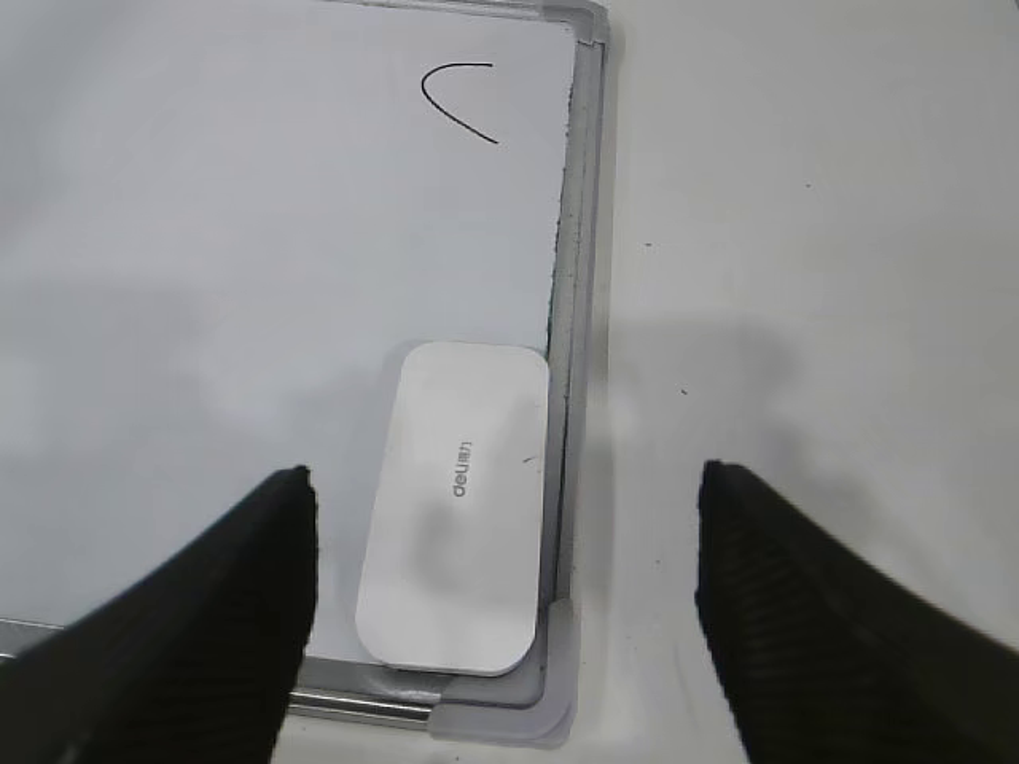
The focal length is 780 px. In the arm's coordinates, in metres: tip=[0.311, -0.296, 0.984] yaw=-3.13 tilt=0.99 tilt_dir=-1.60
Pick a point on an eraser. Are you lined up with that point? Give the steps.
Eraser: pixel (452, 530)
Where the gripper would land if lowered straight down: (472, 696)
Offset right in the picture ≈ -0.007 m
Offset up in the picture ≈ 0.050 m
Picture right, in the arm's axes = (cos(yaw), sin(yaw)) = (cos(-3.13), sin(-3.13)) = (-1.000, -0.012)
Picture up, in the arm's axes = (-sin(yaw), cos(yaw)) = (0.012, -1.000)
Move = offset right × picture right + offset up × picture up = -0.007 × (-1.000, -0.012) + 0.050 × (0.012, -1.000) = (0.008, -0.050) m
New position = tip + move = (0.311, -0.296) + (0.008, -0.050) = (0.319, -0.346) m
Distance to move = √(0.008² + (-0.050)²) = 0.051 m
Lined up (within 0.02 m)? 0.051 ≥ 0.02, so no
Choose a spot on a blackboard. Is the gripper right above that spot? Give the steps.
Blackboard: pixel (572, 239)
Where the gripper would land if lowered straight down: (472, 696)
Offset right in the picture ≈ 0.052 m
Offset up in the picture ≈ 0.222 m
Picture right, in the arm's axes = (cos(yaw), sin(yaw)) = (cos(-3.13), sin(-3.13)) = (-1.000, -0.012)
Picture up, in the arm's axes = (-sin(yaw), cos(yaw)) = (0.012, -1.000)
Move = offset right × picture right + offset up × picture up = 0.052 × (-1.000, -0.012) + 0.222 × (0.012, -1.000) = (-0.049, -0.223) m
New position = tip + move = (0.311, -0.296) + (-0.049, -0.223) = (0.262, -0.519) m
Distance to move = √((-0.049)² + (-0.223)²) = 0.228 m
Lined up (within 0.02 m)? 0.228 ≥ 0.02, so no
